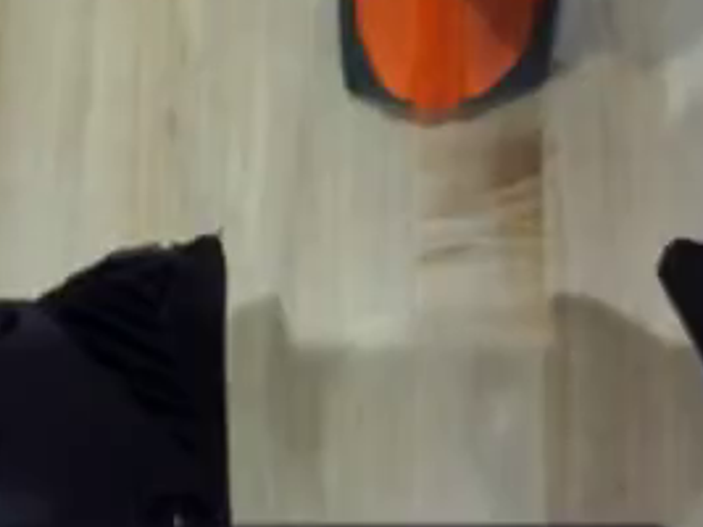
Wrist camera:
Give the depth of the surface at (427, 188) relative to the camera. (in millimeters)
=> 372
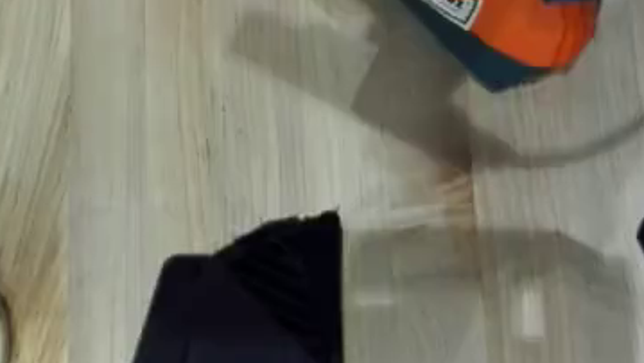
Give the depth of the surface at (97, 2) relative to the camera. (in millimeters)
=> 394
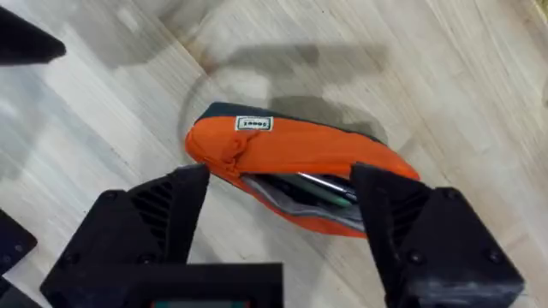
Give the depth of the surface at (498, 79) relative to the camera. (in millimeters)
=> 356
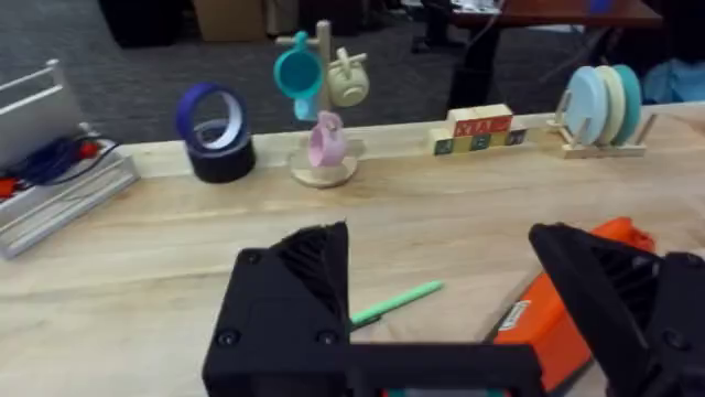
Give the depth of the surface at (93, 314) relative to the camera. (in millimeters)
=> 431
